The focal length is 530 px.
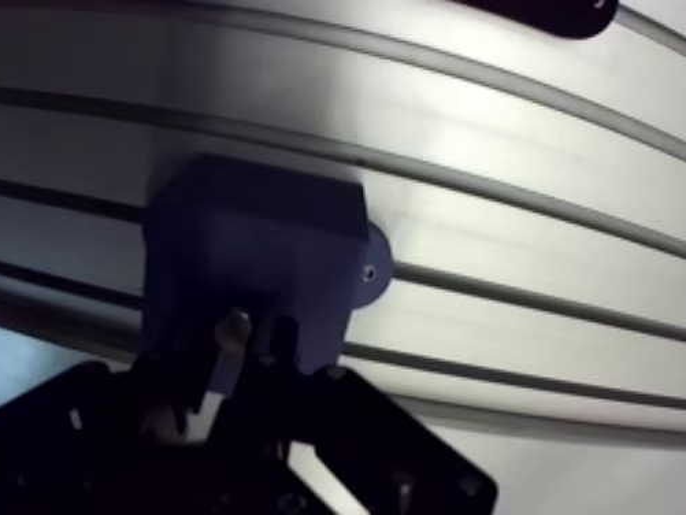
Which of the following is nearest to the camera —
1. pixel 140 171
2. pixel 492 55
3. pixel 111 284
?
pixel 492 55

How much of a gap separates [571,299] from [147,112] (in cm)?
23.1

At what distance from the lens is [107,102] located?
0.222m

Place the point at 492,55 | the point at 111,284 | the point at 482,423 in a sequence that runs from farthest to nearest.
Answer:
the point at 482,423 > the point at 111,284 > the point at 492,55

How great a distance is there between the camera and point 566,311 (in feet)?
0.866

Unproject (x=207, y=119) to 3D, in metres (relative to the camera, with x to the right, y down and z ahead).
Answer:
(-0.061, -0.063, 0.227)

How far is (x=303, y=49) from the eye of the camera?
0.210 metres

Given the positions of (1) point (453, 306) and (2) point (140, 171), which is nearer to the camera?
(2) point (140, 171)

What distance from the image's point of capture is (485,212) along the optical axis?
0.783 ft

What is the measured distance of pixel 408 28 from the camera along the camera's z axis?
20.5 centimetres

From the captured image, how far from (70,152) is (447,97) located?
178mm

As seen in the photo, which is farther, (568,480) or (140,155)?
(568,480)

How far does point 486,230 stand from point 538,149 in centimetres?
4.6

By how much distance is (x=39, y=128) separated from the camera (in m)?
0.221

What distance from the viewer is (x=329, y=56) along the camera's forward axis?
211mm

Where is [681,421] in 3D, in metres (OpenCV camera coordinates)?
(0.237, 0.112, 0.298)

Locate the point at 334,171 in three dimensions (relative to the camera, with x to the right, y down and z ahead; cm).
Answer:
(-0.4, -3.8, 23.2)

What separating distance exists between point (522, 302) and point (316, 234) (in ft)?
0.460

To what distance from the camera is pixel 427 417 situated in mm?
281

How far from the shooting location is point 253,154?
0.229m

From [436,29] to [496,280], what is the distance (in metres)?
0.123

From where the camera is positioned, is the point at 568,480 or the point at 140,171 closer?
the point at 140,171

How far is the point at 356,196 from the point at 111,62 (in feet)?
0.418
